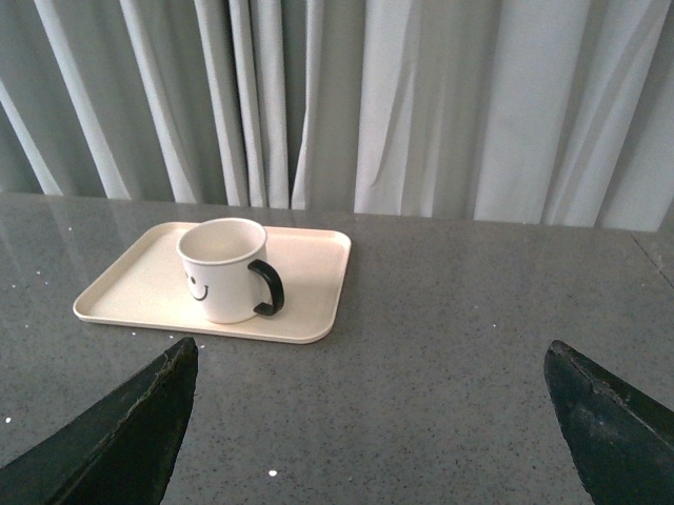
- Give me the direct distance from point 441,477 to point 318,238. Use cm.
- 37.1 centimeters
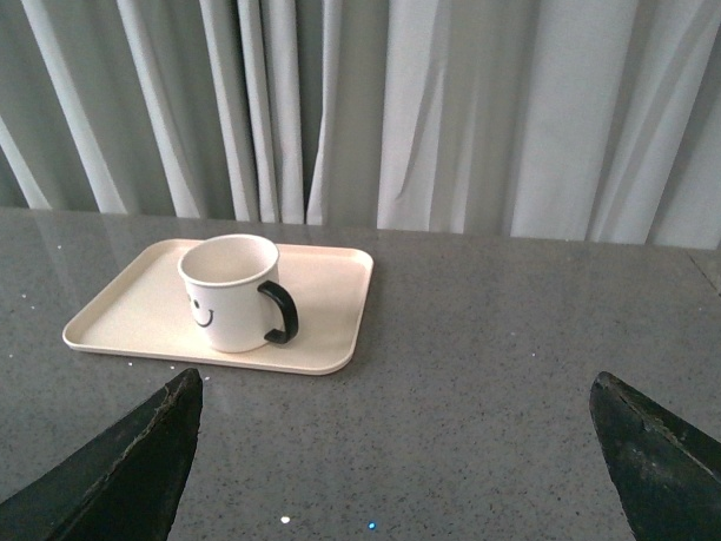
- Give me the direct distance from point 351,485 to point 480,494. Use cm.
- 9.2 centimeters
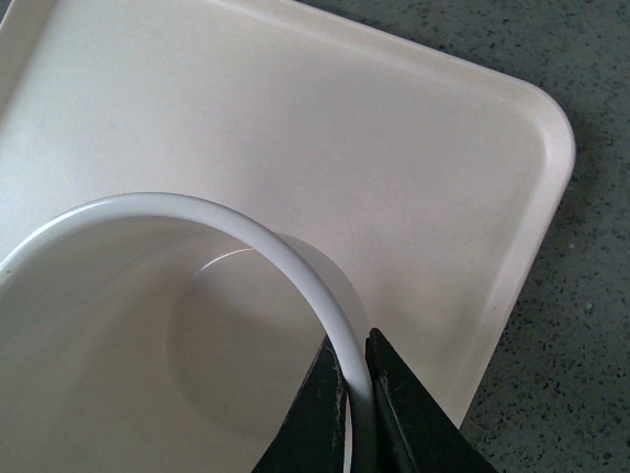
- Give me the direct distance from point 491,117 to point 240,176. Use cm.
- 12.4 centimeters
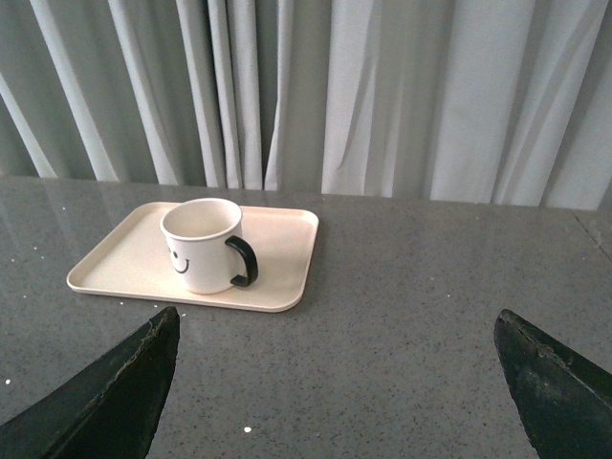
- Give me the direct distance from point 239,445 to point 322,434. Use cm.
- 6.9 centimeters
